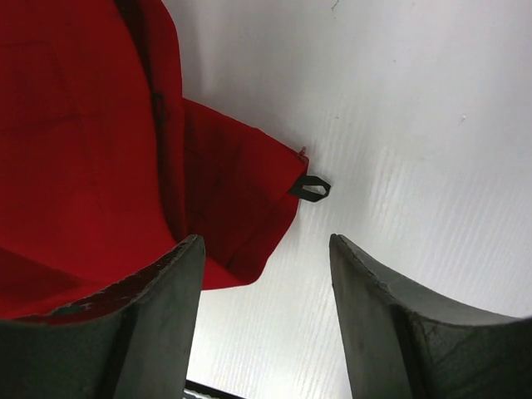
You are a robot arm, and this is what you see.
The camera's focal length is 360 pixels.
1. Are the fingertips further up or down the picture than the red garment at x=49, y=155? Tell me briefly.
In the picture, the fingertips appear further down.
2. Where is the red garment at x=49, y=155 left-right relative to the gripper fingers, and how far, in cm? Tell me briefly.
12.3 centimetres to the left, roughly.
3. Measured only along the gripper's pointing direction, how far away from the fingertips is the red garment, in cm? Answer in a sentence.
I'd say 6.6 centimetres.
